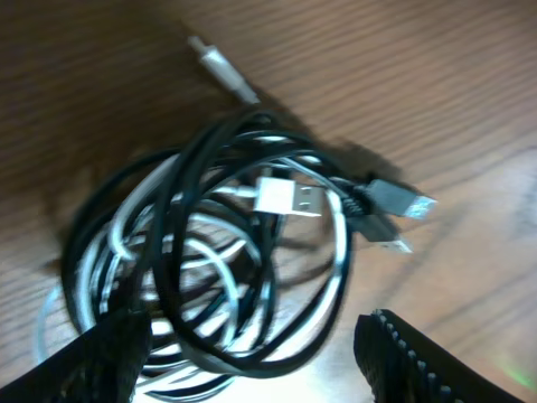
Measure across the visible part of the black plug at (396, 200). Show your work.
True size ≈ 1.3 cm
Edge pixels: (391, 214), (403, 186)
Size in pixels = √((403 - 391)² + (214 - 186)²) = 30 px
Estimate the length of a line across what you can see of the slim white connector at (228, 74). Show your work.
True size ≈ 3.6 cm
Edge pixels: (190, 36), (256, 103)
Size in pixels = √((256 - 190)² + (103 - 36)²) = 94 px
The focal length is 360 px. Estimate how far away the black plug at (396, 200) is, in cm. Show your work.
Depth = focal length × true size / size in pixels = 360 × 1.3 / 30 = 15.6 cm
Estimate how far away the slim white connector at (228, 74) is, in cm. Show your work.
Depth = focal length × true size / size in pixels = 360 × 3.6 / 94 = 13.8 cm
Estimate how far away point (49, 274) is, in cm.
13.6
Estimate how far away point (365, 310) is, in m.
0.19
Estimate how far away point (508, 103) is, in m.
0.20
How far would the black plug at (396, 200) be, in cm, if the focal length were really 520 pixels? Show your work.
Depth = focal length × true size / size in pixels = 520 × 1.3 / 30 = 22.5 cm
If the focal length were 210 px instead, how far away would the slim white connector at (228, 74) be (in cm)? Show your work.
Depth = focal length × true size / size in pixels = 210 × 3.6 / 94 = 8.0 cm
